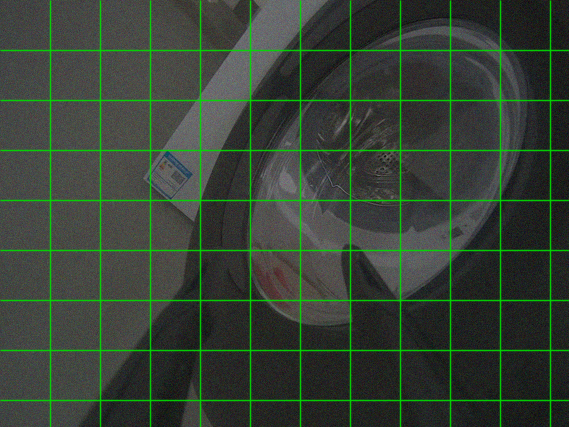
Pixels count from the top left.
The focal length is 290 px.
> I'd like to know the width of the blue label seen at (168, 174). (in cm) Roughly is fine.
8 centimetres
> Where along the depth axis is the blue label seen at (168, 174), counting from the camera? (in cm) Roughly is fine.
66 centimetres
